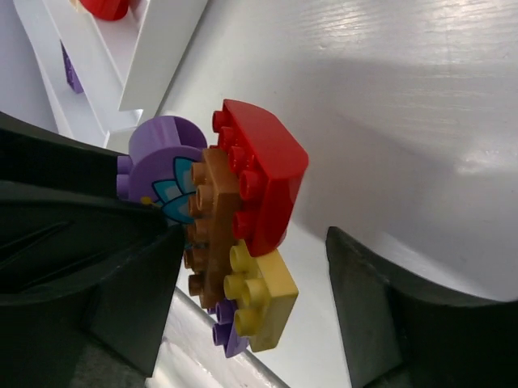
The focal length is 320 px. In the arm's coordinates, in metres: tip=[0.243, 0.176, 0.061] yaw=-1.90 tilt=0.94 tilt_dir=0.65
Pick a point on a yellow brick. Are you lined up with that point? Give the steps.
Yellow brick: at (268, 303)
Spot straight below the gripper: (321, 202)
Gap right in the image ≈ 0.046 m (measured parallel to the ground, though from here the point appears left of the landing spot)
Gap up in the image ≈ 0.007 m (measured parallel to the ground, though from here the point appears below the landing spot)
Image right, in the arm's axes = (cos(yaw), sin(yaw)) = (cos(-1.90), sin(-1.90)) = (-0.323, -0.946)
Image up, in the arm's axes = (-sin(yaw), cos(yaw)) = (0.946, -0.323)
Move = gap right × image right + gap up × image up = 0.046 × (-0.323, -0.946) + 0.007 × (0.946, -0.323) = (-0.008, -0.046) m
Goal = tip + move = (0.243, 0.176) + (-0.008, -0.046) = (0.235, 0.130) m
Distance to move = √((-0.008)² + (-0.046)²) = 0.047 m
Lined up (within 0.02 m)? 0.047 ≥ 0.02, so no
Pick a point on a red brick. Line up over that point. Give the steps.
Red brick: at (268, 174)
Spot straight below the gripper: (321, 202)
Gap right in the image ≈ 0.037 m (measured parallel to the ground, though from here the point appears left of the landing spot)
Gap up in the image ≈ 0.044 m
Image right, in the arm's axes = (cos(yaw), sin(yaw)) = (cos(-1.90), sin(-1.90)) = (-0.323, -0.946)
Image up, in the arm's axes = (-sin(yaw), cos(yaw)) = (0.946, -0.323)
Move = gap right × image right + gap up × image up = 0.037 × (-0.323, -0.946) + 0.044 × (0.946, -0.323) = (0.030, -0.049) m
Goal = tip + move = (0.243, 0.176) + (0.030, -0.049) = (0.273, 0.127) m
Distance to move = √(0.030² + (-0.049)²) = 0.057 m
Already lined up (within 0.02 m)? 0.057 ≥ 0.02, so no
